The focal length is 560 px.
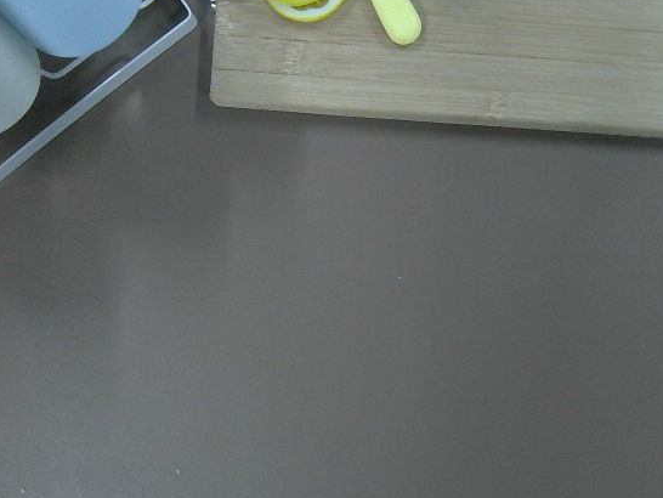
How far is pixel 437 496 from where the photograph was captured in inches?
15.06

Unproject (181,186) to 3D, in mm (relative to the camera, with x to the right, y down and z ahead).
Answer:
(-103, -43, 392)

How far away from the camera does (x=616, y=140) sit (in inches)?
14.82

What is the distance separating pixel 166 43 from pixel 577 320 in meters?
0.335

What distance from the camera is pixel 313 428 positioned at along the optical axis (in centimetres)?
38.7

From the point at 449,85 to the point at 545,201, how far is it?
101 mm

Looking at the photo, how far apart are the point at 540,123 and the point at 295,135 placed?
16.3 cm

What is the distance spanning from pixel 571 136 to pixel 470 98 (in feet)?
0.245

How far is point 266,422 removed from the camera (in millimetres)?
388

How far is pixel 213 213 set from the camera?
1.282ft

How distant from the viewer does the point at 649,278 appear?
14.77 inches

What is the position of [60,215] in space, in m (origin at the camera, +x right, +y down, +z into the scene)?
(-0.187, -0.023, 0.396)

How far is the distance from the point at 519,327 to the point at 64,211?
0.322m

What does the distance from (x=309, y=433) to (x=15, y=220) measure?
0.824 feet

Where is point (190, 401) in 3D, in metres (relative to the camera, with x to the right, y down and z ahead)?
(-0.098, 0.105, 0.391)

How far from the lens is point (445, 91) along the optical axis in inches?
14.54

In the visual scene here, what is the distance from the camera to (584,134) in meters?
0.378

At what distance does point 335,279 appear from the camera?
386 mm
